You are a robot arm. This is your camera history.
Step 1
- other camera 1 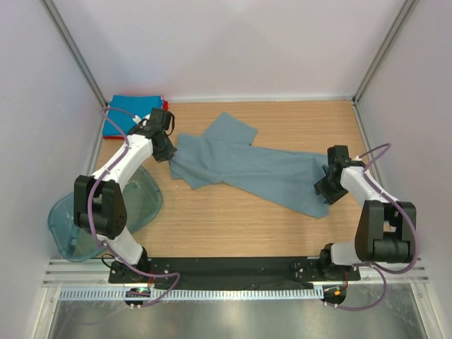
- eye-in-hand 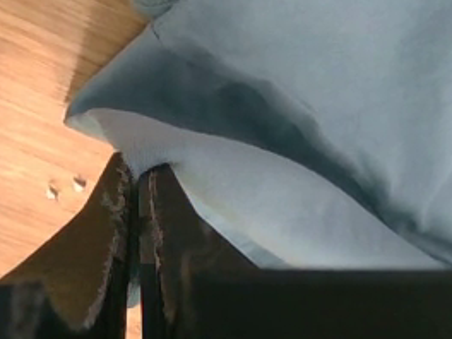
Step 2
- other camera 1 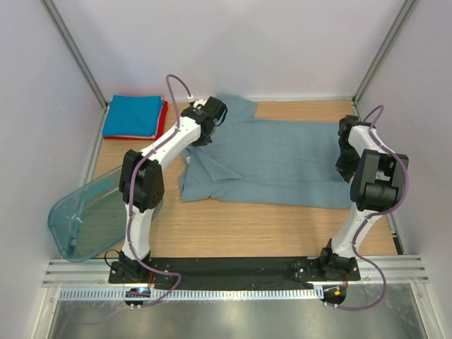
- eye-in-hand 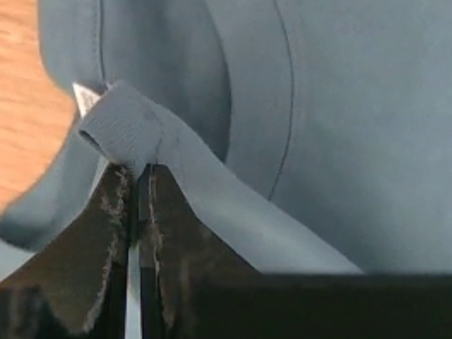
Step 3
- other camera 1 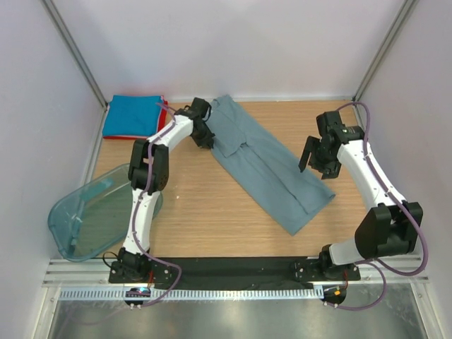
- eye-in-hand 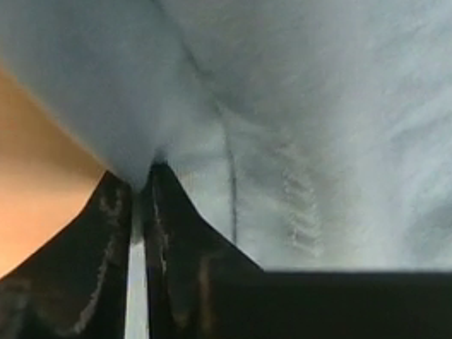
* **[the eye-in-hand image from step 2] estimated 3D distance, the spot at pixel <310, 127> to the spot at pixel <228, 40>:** 4.3 centimetres
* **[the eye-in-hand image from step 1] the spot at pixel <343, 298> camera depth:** 3.6 centimetres
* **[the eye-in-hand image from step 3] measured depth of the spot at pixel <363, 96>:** 16.0 centimetres
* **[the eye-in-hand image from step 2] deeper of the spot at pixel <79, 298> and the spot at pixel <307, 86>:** The spot at pixel <307, 86>
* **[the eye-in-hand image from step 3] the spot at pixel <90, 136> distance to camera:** 13.9 centimetres
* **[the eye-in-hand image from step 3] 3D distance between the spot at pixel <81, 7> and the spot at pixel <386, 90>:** 7.7 centimetres
